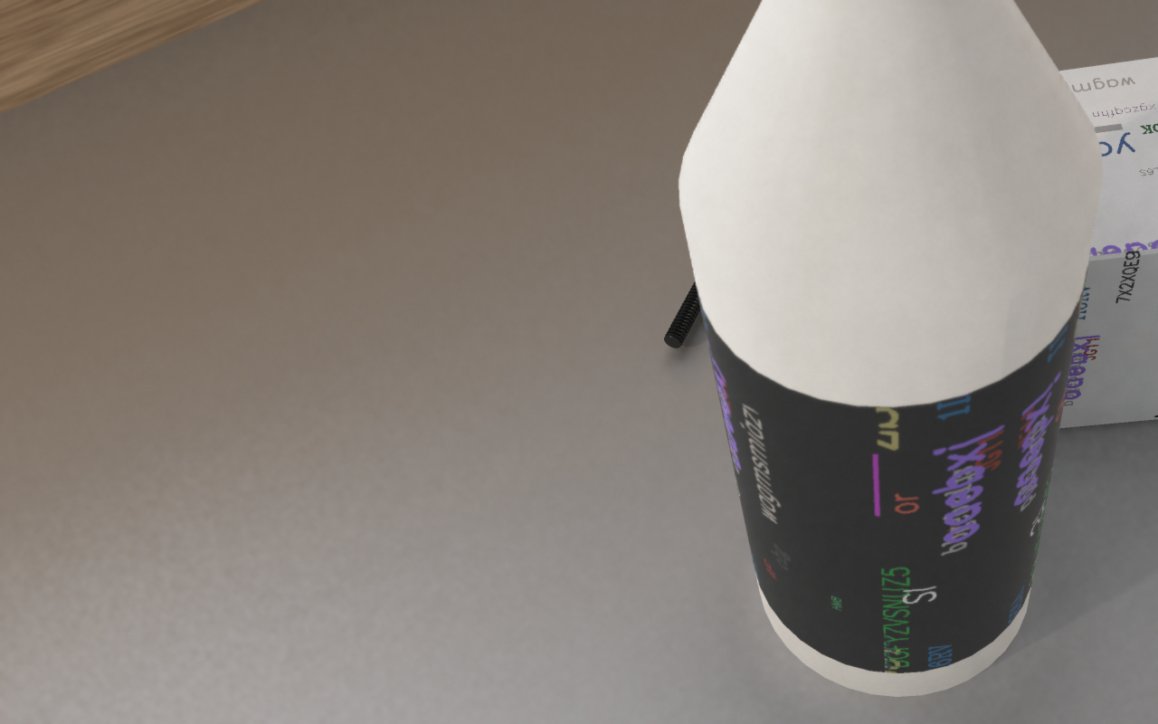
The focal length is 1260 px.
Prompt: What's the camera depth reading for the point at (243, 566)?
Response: ~0.374 meters

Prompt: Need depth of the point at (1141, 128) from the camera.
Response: ~0.309 meters

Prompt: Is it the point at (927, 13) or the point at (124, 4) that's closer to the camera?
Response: The point at (927, 13)

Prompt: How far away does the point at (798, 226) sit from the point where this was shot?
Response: ~0.192 meters

